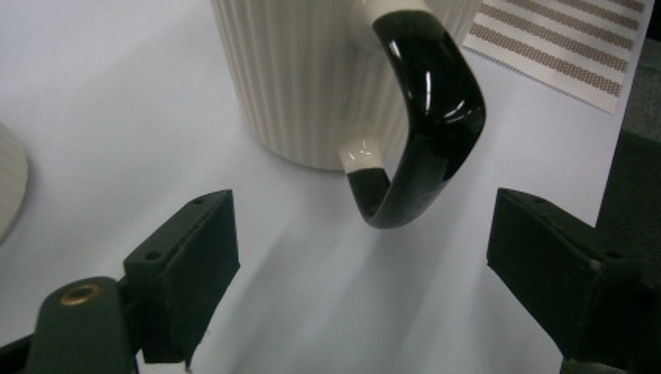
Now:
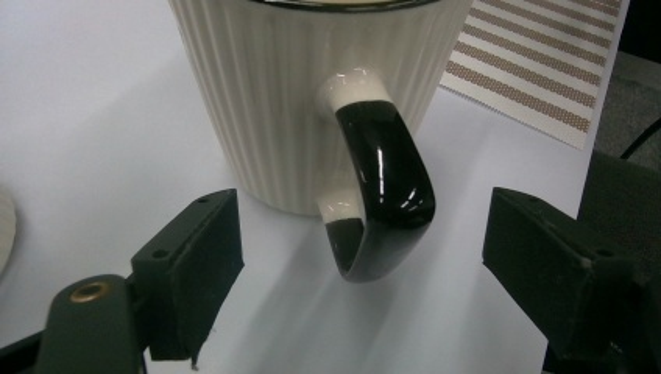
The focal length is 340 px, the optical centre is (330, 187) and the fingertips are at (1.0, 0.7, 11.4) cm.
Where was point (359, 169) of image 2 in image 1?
[404, 84]
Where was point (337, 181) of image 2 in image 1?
[361, 128]
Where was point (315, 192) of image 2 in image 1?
[337, 141]
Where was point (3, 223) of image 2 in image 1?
[8, 178]
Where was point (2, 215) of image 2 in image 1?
[7, 170]
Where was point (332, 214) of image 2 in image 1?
[353, 163]
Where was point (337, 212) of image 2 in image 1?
[359, 161]
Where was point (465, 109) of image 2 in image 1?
[488, 72]
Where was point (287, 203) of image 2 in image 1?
[306, 155]
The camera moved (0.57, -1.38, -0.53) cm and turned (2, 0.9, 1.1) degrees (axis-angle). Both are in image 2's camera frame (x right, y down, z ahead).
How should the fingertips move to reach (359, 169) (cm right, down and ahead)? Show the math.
In image 1: (404, 84)
Lens distortion: small
With the camera's turn undone = (404, 84) rotated by (-2, -0.9, -1.1) degrees = (396, 96)
Shift in y = 96 - 169 = -73 px
Pixels from centre = 96 - 187 = -91 px
Depth = (focal length * move down - pixels from centre * move ahead) / shift = (340 * (-1.38) - (-91) * (-0.53)) / (-73) = (-469.2 - 48.23) / (-73) = -517.43 / (-73) = 7.1 cm
Right of the camera = (x - centre x) * depth / focal length = (359 - 330) * 7.1 / 340 = 0.6 cm
Down from the camera = (y - centre y) * depth / focal length = (169 - 187) * 7.1 / 340 = -0.4 cm
Offset = (right, down, depth) - fingertips = (0.6, -0.4, 7.1) - (1.0, 0.7, 11.4) = (-0.4, -1.1, -4.3) cm
Between the fingers? no
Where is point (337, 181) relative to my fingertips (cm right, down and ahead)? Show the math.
In image 1: (361, 128)
Lens distortion: small
With the camera's turn undone = (361, 128) rotated by (-2, -0.9, -1.1) degrees = (354, 140)
Shift in y = 140 - 181 = -41 px
Pixels from centre = 140 - 187 = -47 px
Depth = (focal length * move down - pixels from centre * move ahead) / shift = (340 * (-1.38) - (-47) * (-0.53)) / (-41) = (-469.2 - 24.91) / (-41) = -494.11 / (-41) = 12.1 cm
Right of the camera = (x - centre x) * depth / focal length = (337 - 330) * 12.1 / 340 = 0.2 cm
Down from the camera = (y - centre y) * depth / focal length = (181 - 187) * 12.1 / 340 = -0.2 cm
Offset = (right, down, depth) - fingertips = (0.2, -0.2, 12.1) - (1.0, 0.7, 11.4) = (-0.8, -0.9, 0.7) cm
Between the fingers? maybe
